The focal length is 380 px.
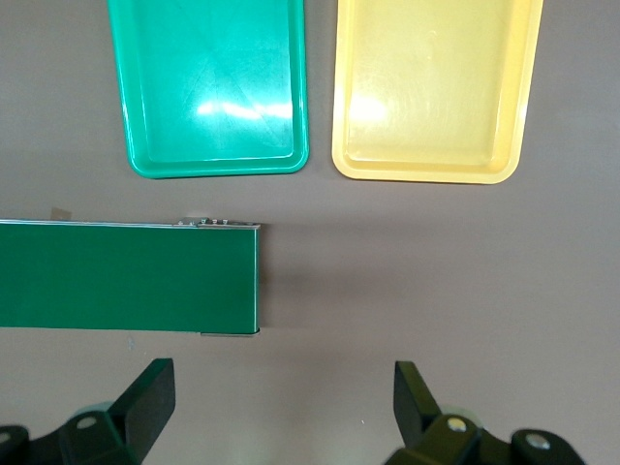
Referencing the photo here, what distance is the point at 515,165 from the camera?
528 mm

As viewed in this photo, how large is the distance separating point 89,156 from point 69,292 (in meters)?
0.197

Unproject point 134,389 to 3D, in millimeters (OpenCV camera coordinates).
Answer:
(-60, 52, 124)

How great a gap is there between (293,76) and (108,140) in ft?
0.926

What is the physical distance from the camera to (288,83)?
0.526m

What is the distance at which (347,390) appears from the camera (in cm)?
62.7

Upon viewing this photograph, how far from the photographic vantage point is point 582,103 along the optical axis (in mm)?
532

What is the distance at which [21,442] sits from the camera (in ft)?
0.335

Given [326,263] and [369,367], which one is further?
[369,367]

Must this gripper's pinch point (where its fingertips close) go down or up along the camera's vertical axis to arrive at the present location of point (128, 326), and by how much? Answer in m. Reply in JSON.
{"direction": "down", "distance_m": 0.071}

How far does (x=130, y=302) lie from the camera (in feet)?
1.695

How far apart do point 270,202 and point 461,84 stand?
0.321 meters

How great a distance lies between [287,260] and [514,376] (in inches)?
16.94

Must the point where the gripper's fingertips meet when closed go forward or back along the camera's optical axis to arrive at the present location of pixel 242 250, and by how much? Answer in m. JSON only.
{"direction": "forward", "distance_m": 0.343}

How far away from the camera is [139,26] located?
1.666 feet

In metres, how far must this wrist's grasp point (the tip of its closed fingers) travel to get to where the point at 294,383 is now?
0.497

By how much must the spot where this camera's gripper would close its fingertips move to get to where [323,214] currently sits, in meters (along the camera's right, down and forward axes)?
(0.027, -0.089, 0.401)

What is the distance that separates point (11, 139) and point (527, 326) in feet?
2.759

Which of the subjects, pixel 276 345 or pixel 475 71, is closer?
pixel 475 71

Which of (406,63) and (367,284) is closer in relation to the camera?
(406,63)

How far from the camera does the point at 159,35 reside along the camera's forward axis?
0.510 metres

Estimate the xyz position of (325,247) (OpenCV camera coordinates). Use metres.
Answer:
(0.019, 0.021, 0.575)

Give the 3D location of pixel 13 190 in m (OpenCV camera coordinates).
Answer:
(-0.446, -0.065, 0.553)

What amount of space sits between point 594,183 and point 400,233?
0.299 m

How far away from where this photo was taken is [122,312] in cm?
51.9
